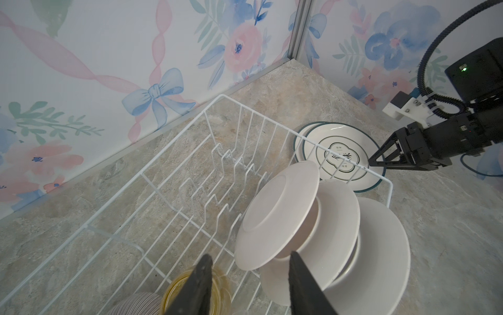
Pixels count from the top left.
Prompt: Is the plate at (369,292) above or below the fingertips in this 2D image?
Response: Below

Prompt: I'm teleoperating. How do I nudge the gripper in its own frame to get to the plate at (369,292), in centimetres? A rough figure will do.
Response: Right 12 cm; down 9 cm; forward 4 cm

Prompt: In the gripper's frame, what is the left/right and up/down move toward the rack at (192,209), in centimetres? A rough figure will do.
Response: Left 10 cm; down 15 cm

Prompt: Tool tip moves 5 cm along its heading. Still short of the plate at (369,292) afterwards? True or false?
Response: False

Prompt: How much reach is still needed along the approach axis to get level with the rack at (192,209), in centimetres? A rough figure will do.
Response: 21 cm

